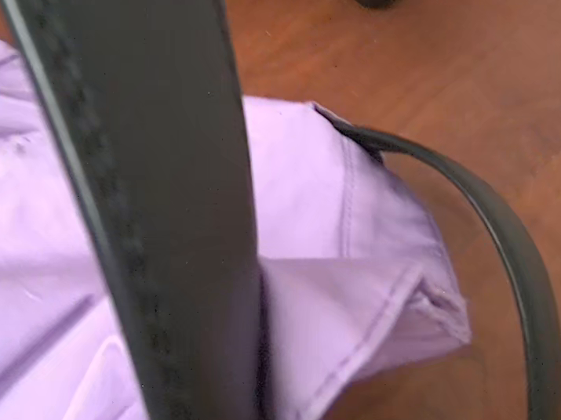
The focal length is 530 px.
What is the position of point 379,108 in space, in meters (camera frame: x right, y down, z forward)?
(0.061, -0.060, 0.343)

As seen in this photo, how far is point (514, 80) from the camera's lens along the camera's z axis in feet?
1.20

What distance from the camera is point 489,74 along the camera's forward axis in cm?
36.4

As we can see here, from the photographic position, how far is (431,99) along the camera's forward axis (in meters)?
0.35

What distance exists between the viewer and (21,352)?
0.18 m

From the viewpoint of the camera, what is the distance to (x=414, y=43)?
1.219 feet

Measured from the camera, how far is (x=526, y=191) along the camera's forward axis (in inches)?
12.83

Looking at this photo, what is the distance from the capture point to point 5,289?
0.19m

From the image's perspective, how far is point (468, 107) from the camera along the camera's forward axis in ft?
1.15

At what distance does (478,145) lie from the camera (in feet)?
1.11
